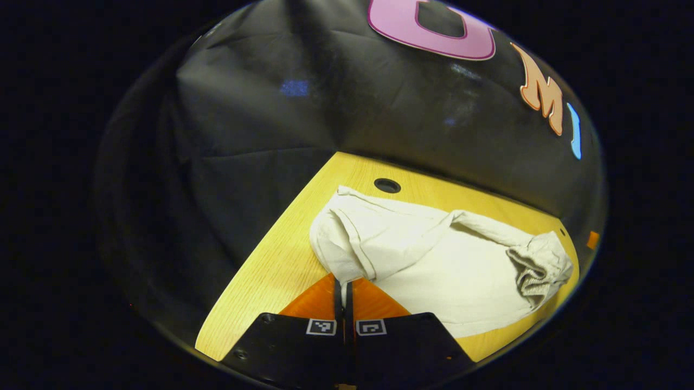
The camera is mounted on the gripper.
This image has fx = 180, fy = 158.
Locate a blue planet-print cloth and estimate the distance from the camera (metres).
I can't tell, because I don't see any blue planet-print cloth.

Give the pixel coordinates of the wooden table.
x=271, y=271

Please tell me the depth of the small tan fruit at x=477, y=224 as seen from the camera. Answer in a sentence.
I don't see the small tan fruit anywhere in the frame.

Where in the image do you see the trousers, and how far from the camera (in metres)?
x=434, y=260, 0.181 metres

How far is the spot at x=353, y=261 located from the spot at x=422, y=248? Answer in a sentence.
The real-world distance between the spot at x=353, y=261 and the spot at x=422, y=248 is approximately 0.092 metres.

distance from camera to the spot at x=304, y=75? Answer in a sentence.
The estimated depth of the spot at x=304, y=75 from the camera is 0.283 metres.

